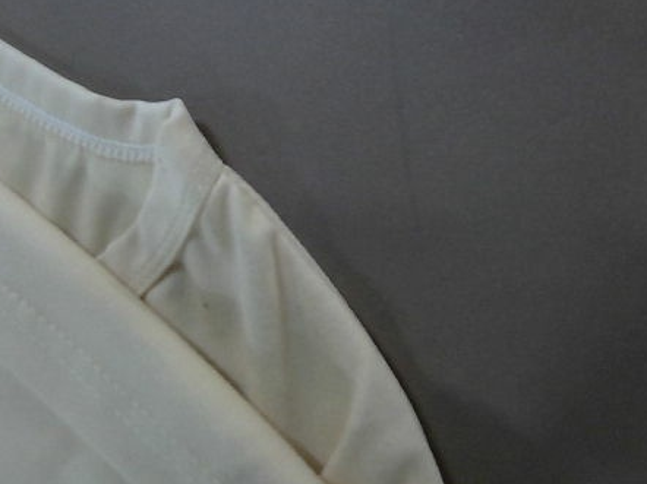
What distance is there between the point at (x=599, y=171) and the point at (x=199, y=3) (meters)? ~0.107 m
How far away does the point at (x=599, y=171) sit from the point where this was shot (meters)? ~0.145 m
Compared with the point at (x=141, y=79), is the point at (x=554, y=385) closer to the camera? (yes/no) Yes
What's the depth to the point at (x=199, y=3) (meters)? ~0.175 m
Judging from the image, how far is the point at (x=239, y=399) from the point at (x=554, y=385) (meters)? ~0.071 m
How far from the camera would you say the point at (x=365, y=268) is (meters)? ~0.161 m
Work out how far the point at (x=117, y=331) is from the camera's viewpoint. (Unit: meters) ~0.170 m
